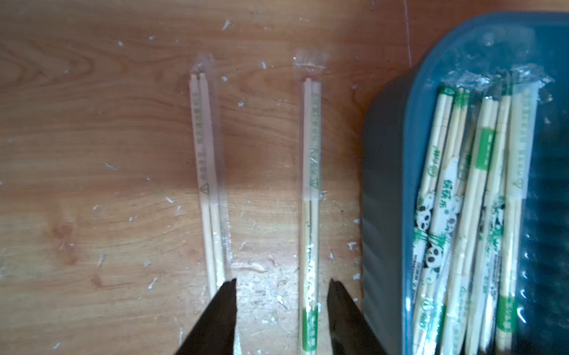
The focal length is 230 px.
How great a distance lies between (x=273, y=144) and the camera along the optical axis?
15.6 cm

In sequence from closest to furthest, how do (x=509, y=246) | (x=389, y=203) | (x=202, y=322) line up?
(x=202, y=322)
(x=389, y=203)
(x=509, y=246)

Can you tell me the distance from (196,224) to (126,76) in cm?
9.7

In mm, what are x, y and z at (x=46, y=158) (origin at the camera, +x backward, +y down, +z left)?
(-134, -11, 142)

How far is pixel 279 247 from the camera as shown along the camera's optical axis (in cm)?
16.6

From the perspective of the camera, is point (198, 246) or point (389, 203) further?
point (198, 246)

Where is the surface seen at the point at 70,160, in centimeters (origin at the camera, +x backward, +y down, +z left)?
(-13.6, -1.0, 12.9)

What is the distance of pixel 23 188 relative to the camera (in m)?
0.134

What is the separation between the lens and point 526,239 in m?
0.196

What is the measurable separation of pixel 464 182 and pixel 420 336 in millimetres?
110

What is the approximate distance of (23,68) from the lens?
4.96 inches

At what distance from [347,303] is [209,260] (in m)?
0.105

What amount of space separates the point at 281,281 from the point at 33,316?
15.5 centimetres

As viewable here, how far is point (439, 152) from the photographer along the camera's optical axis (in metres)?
0.170

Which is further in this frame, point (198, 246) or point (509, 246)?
point (509, 246)

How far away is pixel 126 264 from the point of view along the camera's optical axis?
15.0 centimetres

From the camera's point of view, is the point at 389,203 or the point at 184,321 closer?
the point at 389,203

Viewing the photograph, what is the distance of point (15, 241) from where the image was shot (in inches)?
5.41

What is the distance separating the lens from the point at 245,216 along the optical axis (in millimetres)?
159

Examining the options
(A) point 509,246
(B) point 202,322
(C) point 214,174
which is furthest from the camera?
(A) point 509,246

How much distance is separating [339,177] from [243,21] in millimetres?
116

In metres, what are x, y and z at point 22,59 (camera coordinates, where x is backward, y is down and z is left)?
(-0.125, -0.063, 0.151)

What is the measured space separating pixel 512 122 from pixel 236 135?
193 millimetres
